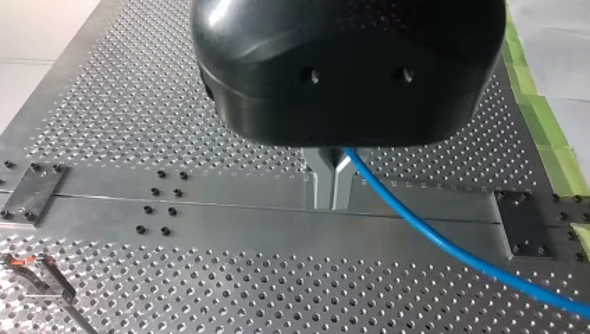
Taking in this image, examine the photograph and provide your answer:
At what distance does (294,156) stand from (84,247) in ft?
0.955

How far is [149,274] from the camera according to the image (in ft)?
1.580

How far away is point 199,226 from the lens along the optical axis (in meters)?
0.526

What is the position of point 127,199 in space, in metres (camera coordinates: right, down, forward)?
(-0.224, 0.025, 0.551)

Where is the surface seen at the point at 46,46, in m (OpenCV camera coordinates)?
(-0.931, -0.491, 1.559)

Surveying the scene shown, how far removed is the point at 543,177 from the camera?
1.927 ft

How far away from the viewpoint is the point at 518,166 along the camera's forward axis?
601mm

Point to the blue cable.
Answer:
(432,233)

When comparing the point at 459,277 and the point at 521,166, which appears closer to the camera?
the point at 459,277

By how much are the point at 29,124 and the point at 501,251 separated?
68.2cm

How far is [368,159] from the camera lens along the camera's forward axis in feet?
1.988

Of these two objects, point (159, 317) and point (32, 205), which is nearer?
point (159, 317)

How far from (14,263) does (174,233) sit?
214 mm

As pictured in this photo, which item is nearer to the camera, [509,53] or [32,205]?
[32,205]

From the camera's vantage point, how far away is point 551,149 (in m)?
0.623

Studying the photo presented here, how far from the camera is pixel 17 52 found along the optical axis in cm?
159.9

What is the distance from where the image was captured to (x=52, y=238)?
51.1cm

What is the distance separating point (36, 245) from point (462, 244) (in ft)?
1.676
